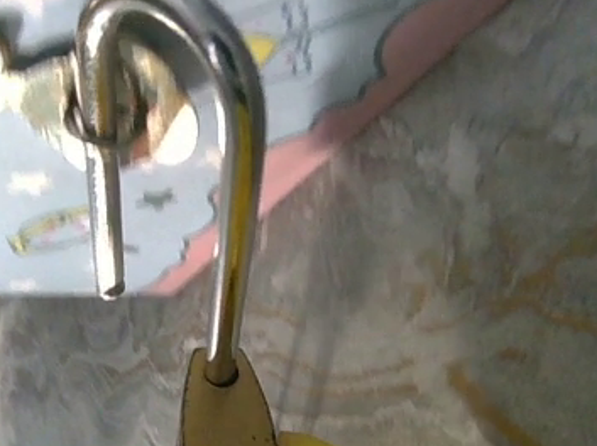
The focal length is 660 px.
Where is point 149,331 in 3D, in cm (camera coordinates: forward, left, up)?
(17.3, 4.0, -2.9)

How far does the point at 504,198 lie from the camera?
84 millimetres

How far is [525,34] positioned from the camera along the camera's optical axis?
0.270 ft

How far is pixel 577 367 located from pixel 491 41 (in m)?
0.041

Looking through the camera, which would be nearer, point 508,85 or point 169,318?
point 508,85

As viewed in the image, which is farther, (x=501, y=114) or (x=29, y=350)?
(x=29, y=350)

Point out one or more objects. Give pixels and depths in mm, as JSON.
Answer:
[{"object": "padlock", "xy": [225, 424], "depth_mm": 87}, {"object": "shackle", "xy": [240, 171], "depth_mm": 70}]

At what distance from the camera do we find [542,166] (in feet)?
0.261

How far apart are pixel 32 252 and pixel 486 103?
0.084 metres

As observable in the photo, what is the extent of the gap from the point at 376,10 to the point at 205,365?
0.053 metres

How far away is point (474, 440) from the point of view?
3.36 inches

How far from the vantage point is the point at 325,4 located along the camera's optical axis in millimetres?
79

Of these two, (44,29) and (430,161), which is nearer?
(44,29)

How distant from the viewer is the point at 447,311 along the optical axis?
9.0 centimetres

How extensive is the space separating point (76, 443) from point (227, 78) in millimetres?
196

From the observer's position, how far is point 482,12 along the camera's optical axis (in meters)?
0.086

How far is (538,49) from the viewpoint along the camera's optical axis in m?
0.081

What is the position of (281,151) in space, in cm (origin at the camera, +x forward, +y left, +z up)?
(10.7, 0.3, 1.2)
